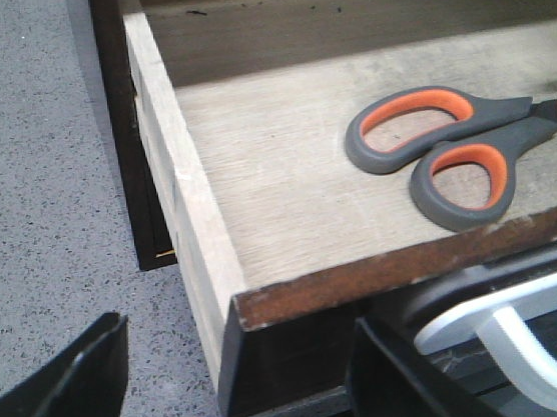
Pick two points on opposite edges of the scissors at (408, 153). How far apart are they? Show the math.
True size ≈ 7.7 cm
Opposite edges: (345, 147), (515, 165)
Size in the image = √((515 − 345)² + (165 − 147)²) = 171 px
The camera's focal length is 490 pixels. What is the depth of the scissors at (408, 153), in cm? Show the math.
Depth = focal length × true size ÷ size in the image = 490 × 7.7 ÷ 171 = 22.1 cm
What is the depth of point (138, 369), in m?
0.291
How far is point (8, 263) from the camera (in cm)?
33.3
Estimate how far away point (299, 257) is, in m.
0.207
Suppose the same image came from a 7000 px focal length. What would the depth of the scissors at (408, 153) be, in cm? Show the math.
Depth = focal length × true size ÷ size in the image = 7000 × 7.7 ÷ 171 = 315.2 cm
